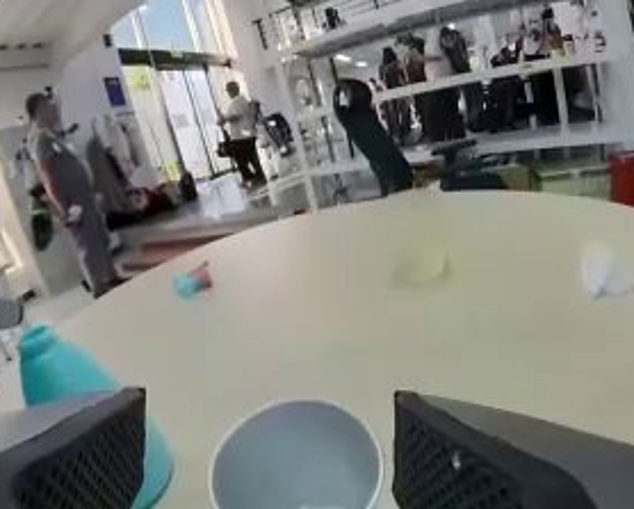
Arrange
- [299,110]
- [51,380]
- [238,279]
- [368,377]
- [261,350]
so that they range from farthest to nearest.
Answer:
[299,110] → [238,279] → [261,350] → [368,377] → [51,380]

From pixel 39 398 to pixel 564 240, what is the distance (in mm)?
587

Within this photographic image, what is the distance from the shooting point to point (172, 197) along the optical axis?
4.668 metres

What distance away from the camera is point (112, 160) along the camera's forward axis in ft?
12.859

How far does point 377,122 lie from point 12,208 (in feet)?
11.370

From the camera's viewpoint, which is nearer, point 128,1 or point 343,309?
point 343,309

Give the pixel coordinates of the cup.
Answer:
[297,498]

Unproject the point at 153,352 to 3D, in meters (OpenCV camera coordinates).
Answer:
(-0.205, 0.129, 0.401)

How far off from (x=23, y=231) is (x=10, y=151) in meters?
0.833

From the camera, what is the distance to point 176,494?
209mm

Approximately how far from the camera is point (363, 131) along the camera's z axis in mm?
1539

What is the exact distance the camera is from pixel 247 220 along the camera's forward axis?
324.8 centimetres

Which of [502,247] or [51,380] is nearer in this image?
[51,380]

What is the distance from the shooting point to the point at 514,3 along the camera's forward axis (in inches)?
66.64

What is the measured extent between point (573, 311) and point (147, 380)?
17.85 inches

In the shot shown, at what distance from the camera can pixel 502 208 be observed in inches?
23.67

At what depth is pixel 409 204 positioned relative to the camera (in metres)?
0.756

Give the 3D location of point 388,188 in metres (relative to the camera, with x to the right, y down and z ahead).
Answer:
(0.336, -0.302, 1.578)
